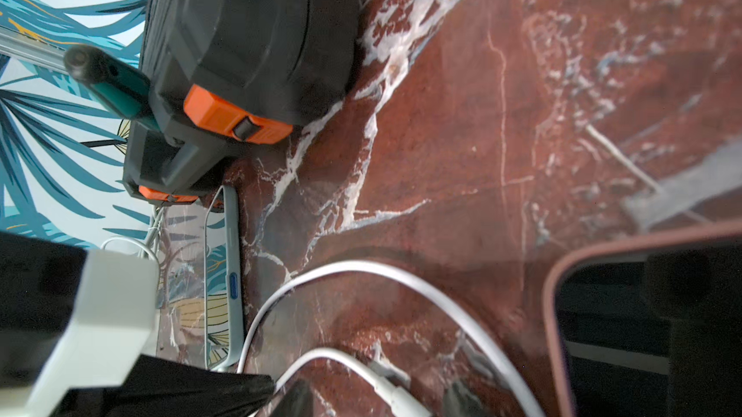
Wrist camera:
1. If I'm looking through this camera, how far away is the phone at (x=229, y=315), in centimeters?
22.9
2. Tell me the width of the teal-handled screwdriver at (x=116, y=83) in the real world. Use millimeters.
26
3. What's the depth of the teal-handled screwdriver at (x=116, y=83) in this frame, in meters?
0.168
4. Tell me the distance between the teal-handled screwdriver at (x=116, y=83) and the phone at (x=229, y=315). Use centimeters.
15.8
